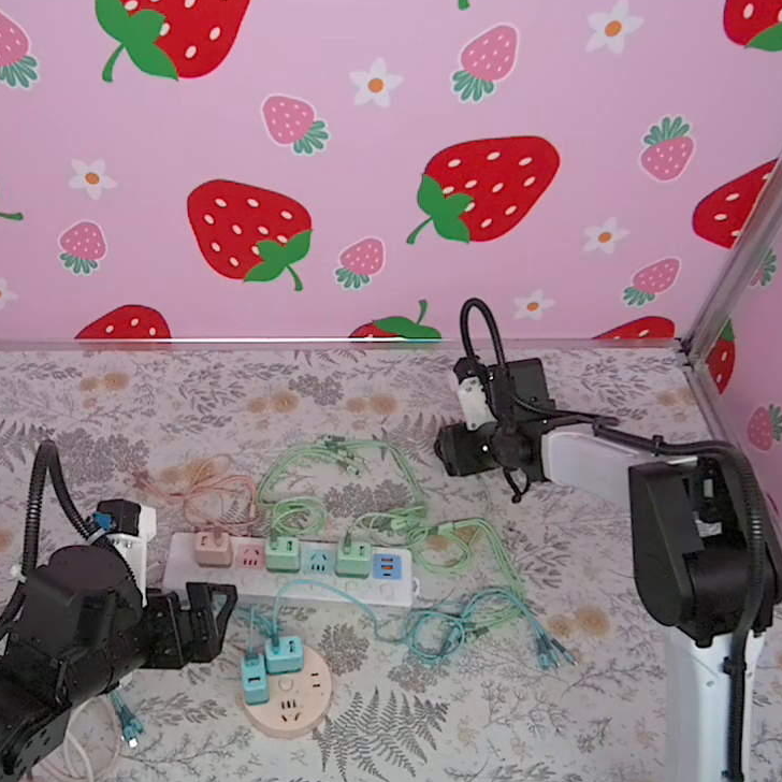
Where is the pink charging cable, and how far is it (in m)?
(219, 501), 1.061 m
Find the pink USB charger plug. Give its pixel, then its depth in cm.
(212, 547), 92.3 cm
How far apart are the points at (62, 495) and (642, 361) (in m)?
0.961
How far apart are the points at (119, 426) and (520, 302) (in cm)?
64.4
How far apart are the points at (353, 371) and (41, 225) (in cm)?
50.6
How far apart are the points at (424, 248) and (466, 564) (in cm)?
46.2
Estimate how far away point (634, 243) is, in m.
1.143
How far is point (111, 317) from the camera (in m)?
1.246
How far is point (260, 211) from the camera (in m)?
1.094
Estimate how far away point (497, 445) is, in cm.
93.3
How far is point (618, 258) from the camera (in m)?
1.158
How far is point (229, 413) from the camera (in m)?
1.161
